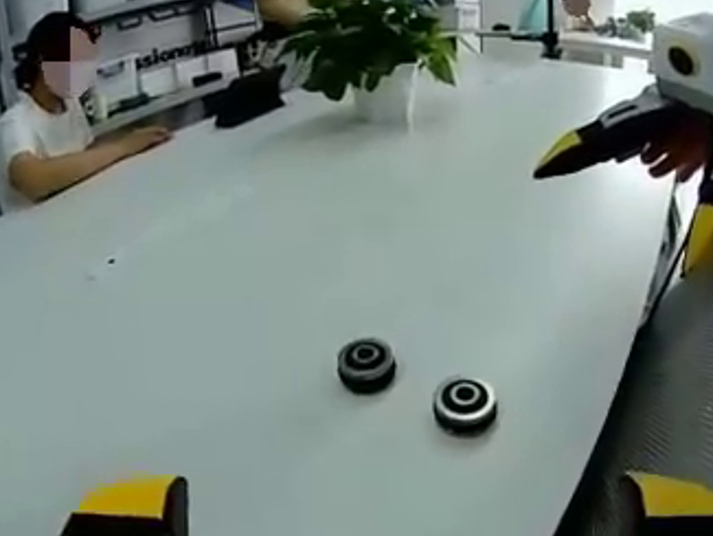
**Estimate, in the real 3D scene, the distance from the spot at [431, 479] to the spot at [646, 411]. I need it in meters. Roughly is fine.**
0.17 meters

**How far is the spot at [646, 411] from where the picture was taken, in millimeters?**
278 millimeters

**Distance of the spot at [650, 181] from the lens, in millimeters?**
585 millimeters

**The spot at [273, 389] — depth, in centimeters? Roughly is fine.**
35 centimeters

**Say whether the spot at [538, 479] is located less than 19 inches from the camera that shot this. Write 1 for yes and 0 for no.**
1

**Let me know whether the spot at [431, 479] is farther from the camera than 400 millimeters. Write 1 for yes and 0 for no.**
0

